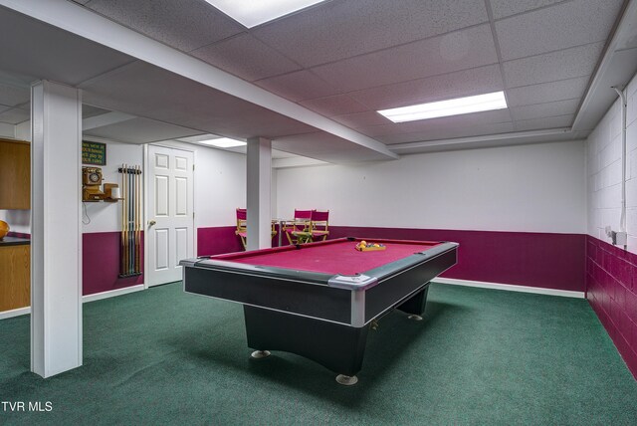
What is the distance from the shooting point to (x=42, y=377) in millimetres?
2484

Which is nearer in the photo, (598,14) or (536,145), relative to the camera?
(598,14)

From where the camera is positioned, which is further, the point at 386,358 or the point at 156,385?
the point at 386,358

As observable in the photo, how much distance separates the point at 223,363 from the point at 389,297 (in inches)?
57.2

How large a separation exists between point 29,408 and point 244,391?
1.30 m

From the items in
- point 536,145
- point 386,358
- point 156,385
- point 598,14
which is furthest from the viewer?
point 536,145

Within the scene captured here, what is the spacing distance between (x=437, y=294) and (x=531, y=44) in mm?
3617

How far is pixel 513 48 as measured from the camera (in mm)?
2381

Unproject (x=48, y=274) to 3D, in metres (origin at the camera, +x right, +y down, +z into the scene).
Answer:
(-1.94, 0.44, 2.49)

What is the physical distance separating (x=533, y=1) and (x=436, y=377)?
8.05 ft

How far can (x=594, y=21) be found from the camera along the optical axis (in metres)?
2.02

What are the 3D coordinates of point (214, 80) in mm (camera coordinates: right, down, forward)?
(-815, -1041, 2711)

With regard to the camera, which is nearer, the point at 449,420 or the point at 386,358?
the point at 449,420

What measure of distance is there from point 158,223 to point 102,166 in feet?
3.80

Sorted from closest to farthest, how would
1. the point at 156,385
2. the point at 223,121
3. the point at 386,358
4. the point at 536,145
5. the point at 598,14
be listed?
the point at 598,14 < the point at 156,385 < the point at 386,358 < the point at 223,121 < the point at 536,145

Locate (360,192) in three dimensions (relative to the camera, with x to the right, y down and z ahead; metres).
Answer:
(0.83, -0.40, 6.76)

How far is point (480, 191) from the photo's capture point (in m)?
5.61

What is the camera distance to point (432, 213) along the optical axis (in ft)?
19.8

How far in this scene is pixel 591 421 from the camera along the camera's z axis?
2012 mm

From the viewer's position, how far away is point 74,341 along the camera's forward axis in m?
2.64

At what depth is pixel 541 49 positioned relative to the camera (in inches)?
93.9

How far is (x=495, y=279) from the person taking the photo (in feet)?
17.9

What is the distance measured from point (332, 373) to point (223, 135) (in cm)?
313
